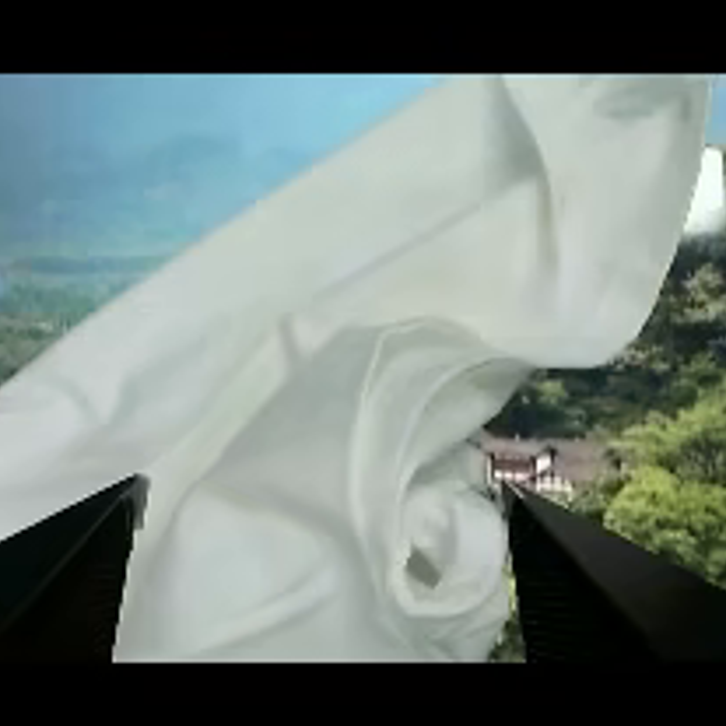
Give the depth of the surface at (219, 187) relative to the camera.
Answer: 42.1 cm
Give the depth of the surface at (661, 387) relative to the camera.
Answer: 38.8 cm
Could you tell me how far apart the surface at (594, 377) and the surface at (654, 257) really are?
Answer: 6.3 cm
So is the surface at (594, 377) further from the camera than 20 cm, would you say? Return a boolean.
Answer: True
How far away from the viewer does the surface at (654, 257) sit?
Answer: 39.4 cm
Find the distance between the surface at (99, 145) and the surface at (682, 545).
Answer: 35.4 cm
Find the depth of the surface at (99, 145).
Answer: 43.0 cm
